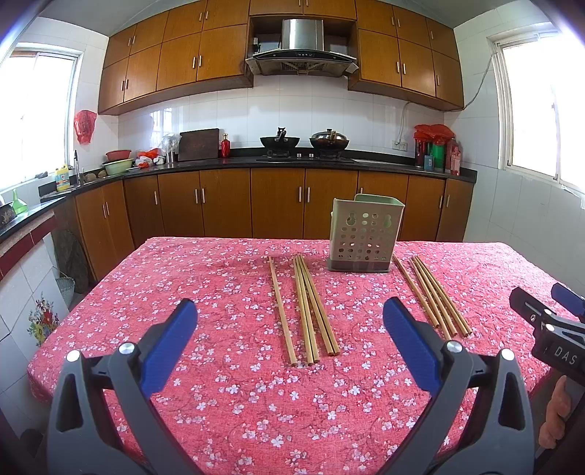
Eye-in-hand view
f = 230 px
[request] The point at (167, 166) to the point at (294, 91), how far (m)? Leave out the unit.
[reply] 1.286
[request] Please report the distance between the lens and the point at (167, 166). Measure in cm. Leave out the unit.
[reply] 158.8
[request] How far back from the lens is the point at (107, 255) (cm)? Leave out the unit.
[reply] 130.0
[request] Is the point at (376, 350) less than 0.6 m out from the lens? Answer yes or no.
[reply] yes
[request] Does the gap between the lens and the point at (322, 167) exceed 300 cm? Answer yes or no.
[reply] no
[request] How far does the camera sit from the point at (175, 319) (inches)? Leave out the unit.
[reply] 3.4
